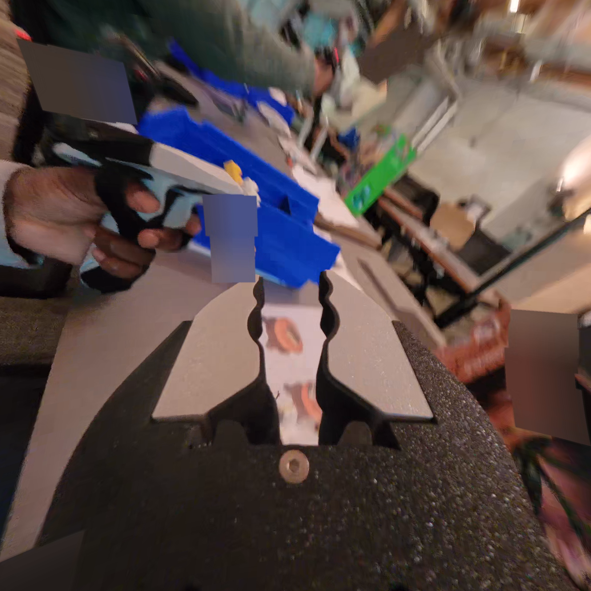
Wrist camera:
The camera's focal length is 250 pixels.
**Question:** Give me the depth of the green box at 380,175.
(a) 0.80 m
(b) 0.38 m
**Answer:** a

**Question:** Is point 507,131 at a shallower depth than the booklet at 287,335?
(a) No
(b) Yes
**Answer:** a

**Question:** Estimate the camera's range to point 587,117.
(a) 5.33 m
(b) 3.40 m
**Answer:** b

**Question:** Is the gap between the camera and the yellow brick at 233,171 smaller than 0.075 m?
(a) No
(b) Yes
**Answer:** a

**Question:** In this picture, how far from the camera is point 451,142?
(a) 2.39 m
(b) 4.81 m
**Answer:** b

